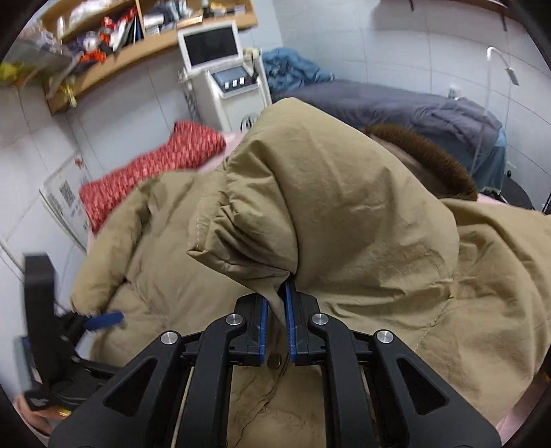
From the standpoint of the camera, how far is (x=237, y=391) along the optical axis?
0.470ft

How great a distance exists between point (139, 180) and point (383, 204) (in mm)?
567

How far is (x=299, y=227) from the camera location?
10.0cm

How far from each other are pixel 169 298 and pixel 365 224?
0.22m

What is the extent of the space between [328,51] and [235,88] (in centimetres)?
127.7

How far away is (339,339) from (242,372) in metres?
0.14

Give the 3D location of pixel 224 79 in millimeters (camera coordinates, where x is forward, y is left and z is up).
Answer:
(888, 259, 739)

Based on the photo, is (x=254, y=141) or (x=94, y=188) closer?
(x=254, y=141)

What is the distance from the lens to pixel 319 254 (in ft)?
0.34

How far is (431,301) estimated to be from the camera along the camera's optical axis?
0.347 feet

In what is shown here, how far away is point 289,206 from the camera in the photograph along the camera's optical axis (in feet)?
0.32

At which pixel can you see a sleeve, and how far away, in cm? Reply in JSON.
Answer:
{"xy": [310, 193], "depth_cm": 9.6}

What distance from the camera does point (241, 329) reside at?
72mm

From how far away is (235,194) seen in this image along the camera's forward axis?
0.09 meters

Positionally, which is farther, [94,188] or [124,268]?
[94,188]

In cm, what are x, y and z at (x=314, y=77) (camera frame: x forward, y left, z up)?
(139.4, -31.5, 117.7)

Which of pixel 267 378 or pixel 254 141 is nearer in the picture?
pixel 254 141

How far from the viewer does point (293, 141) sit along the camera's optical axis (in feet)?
0.32
